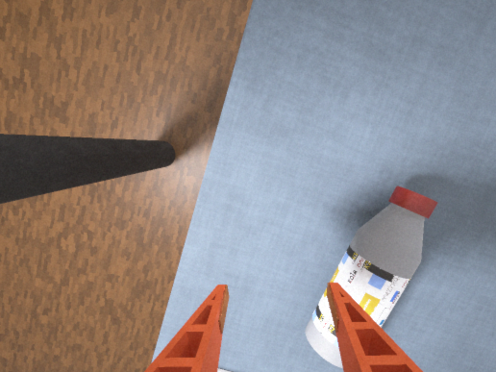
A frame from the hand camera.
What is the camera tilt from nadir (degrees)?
9°
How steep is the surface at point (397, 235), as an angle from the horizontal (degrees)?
34°
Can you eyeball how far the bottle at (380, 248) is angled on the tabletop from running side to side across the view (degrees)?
68°
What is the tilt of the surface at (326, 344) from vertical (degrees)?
51°
